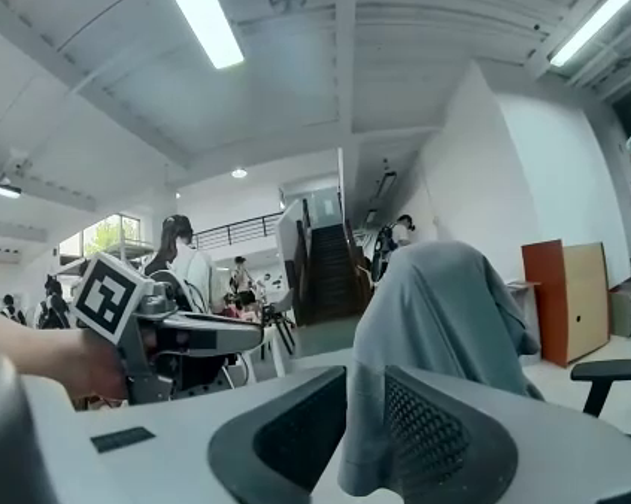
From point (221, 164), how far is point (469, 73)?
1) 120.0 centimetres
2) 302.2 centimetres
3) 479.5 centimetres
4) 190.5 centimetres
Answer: 2
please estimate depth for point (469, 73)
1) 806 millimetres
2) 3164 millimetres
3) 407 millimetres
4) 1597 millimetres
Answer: 4
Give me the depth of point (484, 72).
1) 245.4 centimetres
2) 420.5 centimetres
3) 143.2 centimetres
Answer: 3
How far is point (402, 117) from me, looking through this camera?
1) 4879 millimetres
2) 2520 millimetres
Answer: 2
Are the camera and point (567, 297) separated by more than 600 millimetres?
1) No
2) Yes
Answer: 2
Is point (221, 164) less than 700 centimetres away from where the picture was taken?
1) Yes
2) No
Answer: 1
